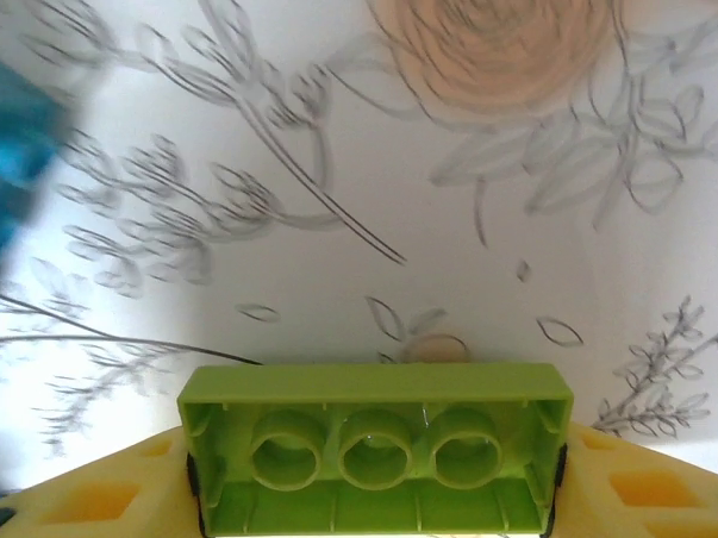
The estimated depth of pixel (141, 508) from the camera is 0.068 meters.
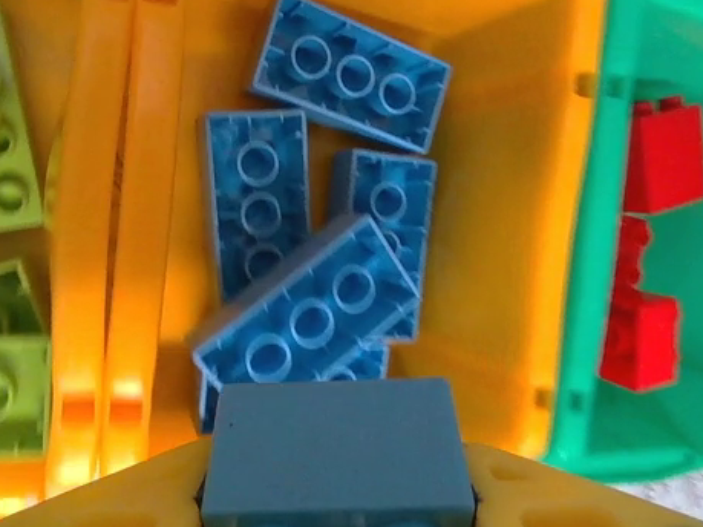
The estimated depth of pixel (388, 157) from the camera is 0.198 meters.
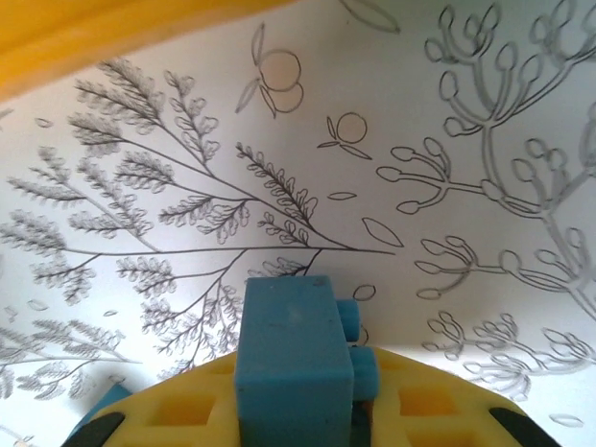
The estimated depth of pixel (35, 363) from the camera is 0.139 meters.
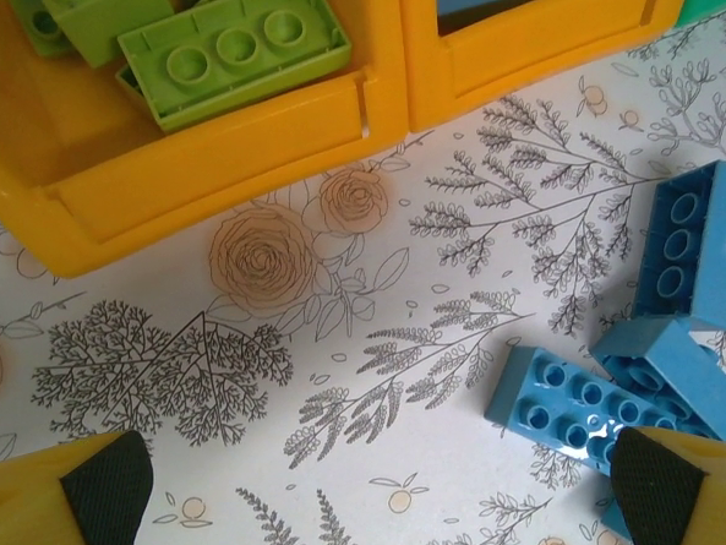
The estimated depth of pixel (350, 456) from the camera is 0.175 meters.
